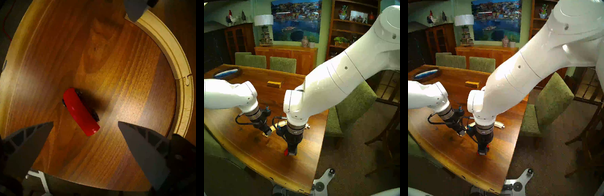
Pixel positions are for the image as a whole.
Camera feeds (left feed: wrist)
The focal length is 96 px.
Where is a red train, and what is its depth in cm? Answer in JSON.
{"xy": [81, 111], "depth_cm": 12.4}
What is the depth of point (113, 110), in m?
0.159
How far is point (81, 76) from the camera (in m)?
0.155
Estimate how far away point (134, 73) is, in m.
0.152
